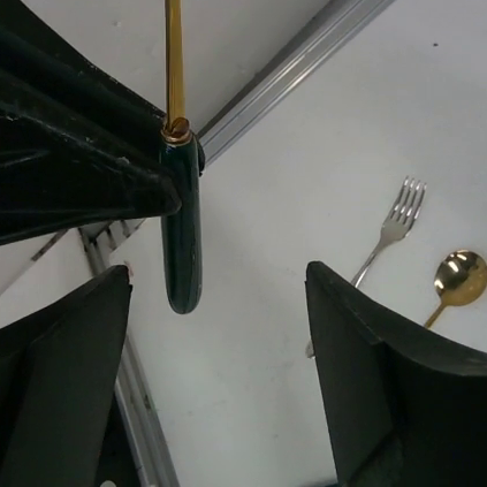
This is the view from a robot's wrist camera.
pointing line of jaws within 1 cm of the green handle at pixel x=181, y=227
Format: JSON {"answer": false}
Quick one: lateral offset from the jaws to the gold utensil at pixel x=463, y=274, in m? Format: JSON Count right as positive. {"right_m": 0.196}
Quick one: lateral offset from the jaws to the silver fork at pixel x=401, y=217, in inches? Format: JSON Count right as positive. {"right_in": 6.5}
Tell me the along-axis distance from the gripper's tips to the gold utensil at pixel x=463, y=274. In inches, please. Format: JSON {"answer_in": 4.7}
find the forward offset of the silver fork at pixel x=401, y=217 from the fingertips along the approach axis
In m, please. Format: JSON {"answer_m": 0.193}
